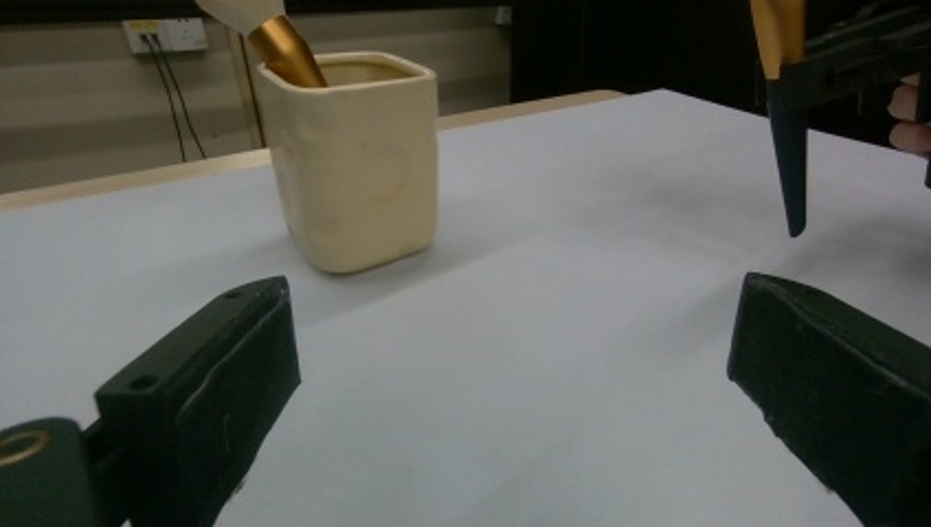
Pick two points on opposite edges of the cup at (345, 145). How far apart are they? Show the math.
Real size ~ 13.4 cm
Edges: (345, 53), (345, 271)
Size in the image = 271 - 53 = 218 px
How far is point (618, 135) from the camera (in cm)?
51.6
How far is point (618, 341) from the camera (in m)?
0.24
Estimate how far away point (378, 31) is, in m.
1.53
